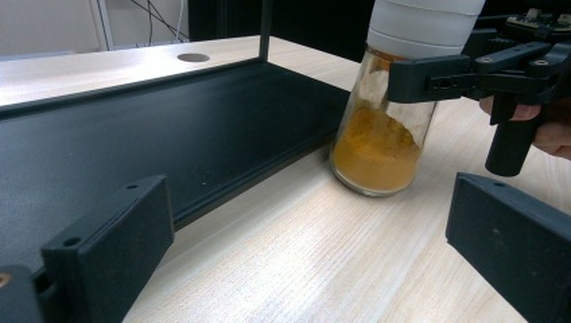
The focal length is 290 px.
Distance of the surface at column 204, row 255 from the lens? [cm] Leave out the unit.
16.0
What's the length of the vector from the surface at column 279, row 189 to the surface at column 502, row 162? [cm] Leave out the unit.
17.6
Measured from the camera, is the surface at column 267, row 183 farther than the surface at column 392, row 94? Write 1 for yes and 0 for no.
1
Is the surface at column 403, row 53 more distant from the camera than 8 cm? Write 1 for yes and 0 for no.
1
